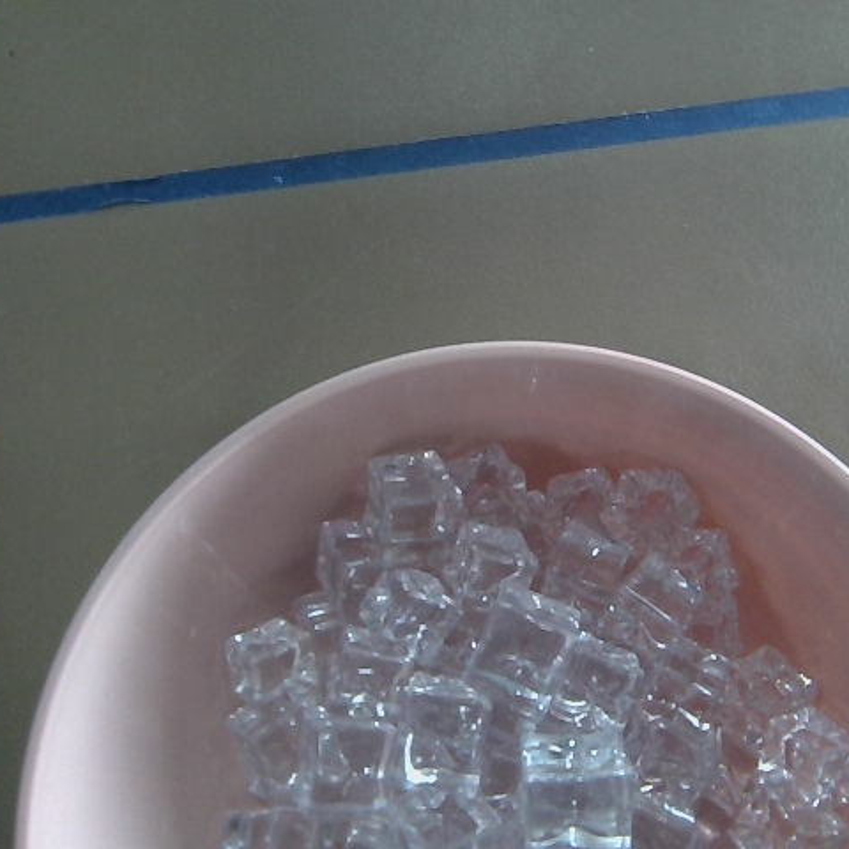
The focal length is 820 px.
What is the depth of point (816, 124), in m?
0.281
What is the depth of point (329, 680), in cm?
22.3
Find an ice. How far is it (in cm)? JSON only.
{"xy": [444, 715], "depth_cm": 21.4}
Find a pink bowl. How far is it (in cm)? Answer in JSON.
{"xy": [130, 764], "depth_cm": 19.7}
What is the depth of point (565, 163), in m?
0.283
